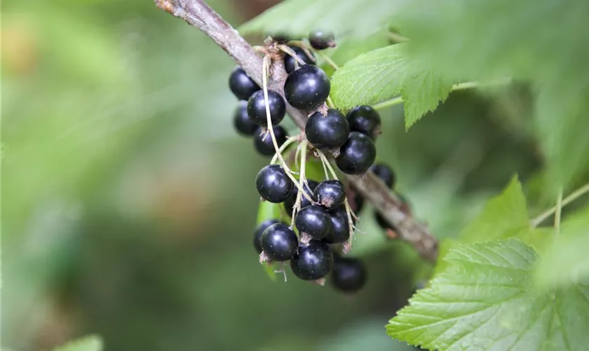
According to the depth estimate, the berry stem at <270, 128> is 19.0 cm from the camera.
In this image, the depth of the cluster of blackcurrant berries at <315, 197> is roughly 19.6 cm.
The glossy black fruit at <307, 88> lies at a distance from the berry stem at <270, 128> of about 1.3 cm.
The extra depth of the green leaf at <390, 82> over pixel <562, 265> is 5.1 cm.
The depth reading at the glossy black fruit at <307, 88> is 19.0 cm.
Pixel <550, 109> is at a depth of 15.0 cm.
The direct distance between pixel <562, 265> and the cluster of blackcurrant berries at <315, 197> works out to 6.9 cm.
